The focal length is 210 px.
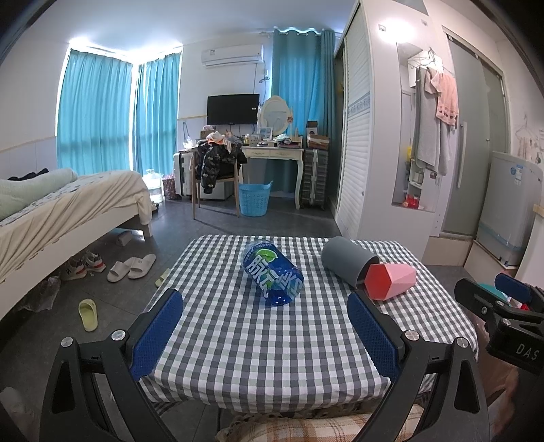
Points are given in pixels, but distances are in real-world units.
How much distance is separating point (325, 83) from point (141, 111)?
297.3 centimetres

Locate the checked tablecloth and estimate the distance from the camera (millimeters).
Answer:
(258, 340), 253 millimeters

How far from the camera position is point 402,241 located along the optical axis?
1243mm

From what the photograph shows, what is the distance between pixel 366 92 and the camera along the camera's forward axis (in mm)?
1064

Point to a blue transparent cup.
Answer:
[273, 272]

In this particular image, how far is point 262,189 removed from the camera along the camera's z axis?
6.782ft

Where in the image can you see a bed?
[61,210]

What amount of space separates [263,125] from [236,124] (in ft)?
1.292

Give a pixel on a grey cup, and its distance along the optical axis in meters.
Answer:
(345, 260), 0.352 meters

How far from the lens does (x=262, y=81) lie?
2257mm

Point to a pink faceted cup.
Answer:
[391,280]

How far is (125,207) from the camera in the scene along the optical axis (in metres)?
1.299

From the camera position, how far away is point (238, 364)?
21.4 cm

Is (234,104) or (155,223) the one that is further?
(234,104)

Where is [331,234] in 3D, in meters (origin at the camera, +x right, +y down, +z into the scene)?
(0.617, 0.008, 1.863)

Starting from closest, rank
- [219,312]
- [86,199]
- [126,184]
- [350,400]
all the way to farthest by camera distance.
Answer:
[350,400], [219,312], [86,199], [126,184]

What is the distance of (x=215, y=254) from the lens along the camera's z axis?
453 mm

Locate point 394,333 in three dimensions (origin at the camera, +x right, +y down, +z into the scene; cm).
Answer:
(5.3, 4.0, 6.6)

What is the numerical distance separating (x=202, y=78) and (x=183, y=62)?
0.539 metres

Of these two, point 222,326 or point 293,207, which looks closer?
point 222,326

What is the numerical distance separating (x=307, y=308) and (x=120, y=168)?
3.673 m

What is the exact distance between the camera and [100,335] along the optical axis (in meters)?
0.674
